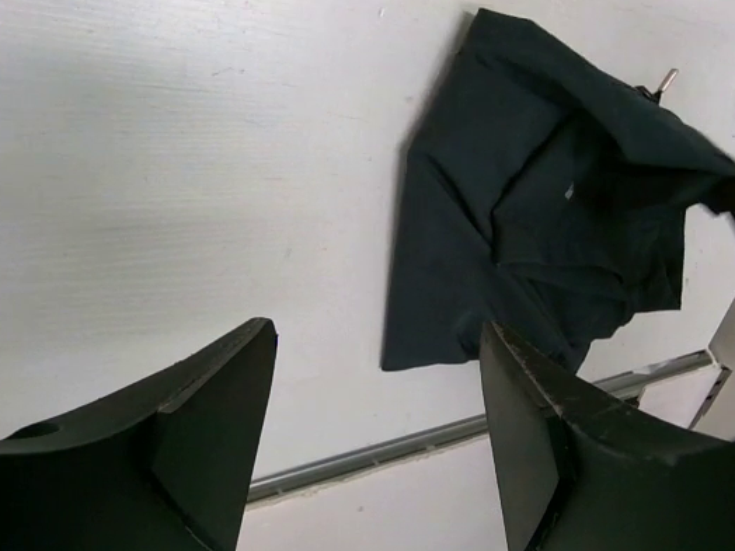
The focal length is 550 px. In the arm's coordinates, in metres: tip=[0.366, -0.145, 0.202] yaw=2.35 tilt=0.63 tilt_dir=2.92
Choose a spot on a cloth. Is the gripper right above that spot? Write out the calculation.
Cloth: pixel (550, 184)
Where the gripper would land: (197, 139)
Offset right in the image ≈ 0.232 m
Offset up in the image ≈ -0.066 m
Image right, in the arm's axes = (cos(yaw), sin(yaw)) = (cos(2.35), sin(2.35)) = (-0.703, 0.711)
Image up, in the arm's axes = (-sin(yaw), cos(yaw)) = (-0.711, -0.703)
Move = offset right × image right + offset up × image up = 0.232 × (-0.703, 0.711) + (-0.066) × (-0.711, -0.703) = (-0.116, 0.211) m
Target = tip + move = (0.366, -0.145) + (-0.116, 0.211) = (0.250, 0.066) m
Distance to move = √((-0.116)² + 0.211²) = 0.241 m
Lined up (within 0.02 m)? 0.241 ≥ 0.02, so no
